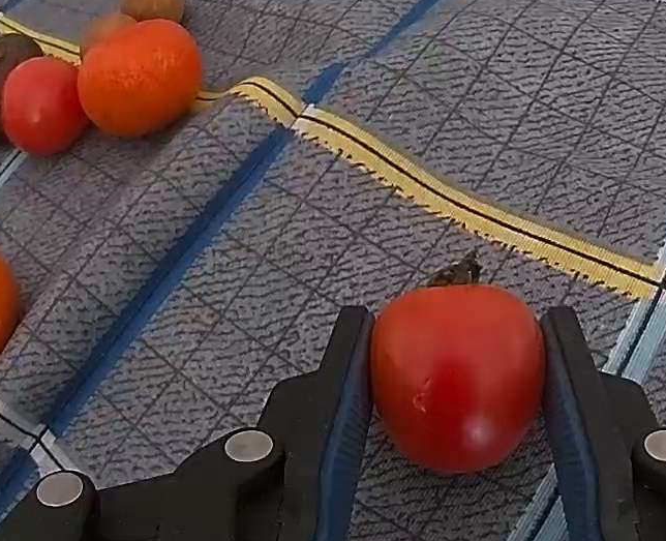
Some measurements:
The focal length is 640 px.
Tell me the distance between the camera and the spot at <381, 53>. Answer in inches. Just the number.
Answer: 7.0
Tell me the distance between the camera and the red tomato at <456, 380>. Answer in inches. Just the number.
Answer: 3.9
Tell me the distance between the camera and the spot at <118, 458>. Answer in inches. Just the number.
Answer: 5.4
Tell me the distance between the camera and the spot at <203, 468>. Answer in inches. Just the number.
Answer: 3.2
Tell me the distance between the camera and the spot at <324, 304>. Answer in inches. Just the number.
Answer: 5.7
Tell me the distance between the camera and the spot at <298, 224>. Answer in inches. Just the number.
Answer: 6.2
